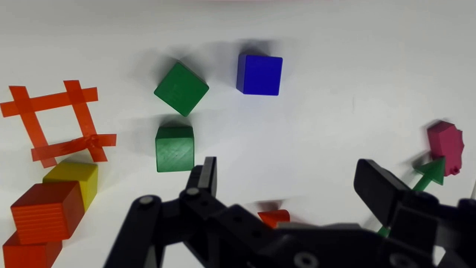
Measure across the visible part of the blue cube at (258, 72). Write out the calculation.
True span ≈ 4.9 cm
Edges: (257, 94), (260, 55)
Span in pixels = √((260 - 257)² + (94 - 55)²) = 39 px
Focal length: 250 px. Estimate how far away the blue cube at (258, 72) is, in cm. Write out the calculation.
Distance from the camera = focal length × true span / span in pixels = 250 × 4.9 / 39 = 31.4 cm
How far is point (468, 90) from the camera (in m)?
0.462
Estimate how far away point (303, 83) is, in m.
0.397
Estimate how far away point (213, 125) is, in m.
0.388
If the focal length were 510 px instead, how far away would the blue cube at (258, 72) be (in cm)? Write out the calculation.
Distance from the camera = focal length × true span / span in pixels = 510 × 4.9 / 39 = 64.1 cm
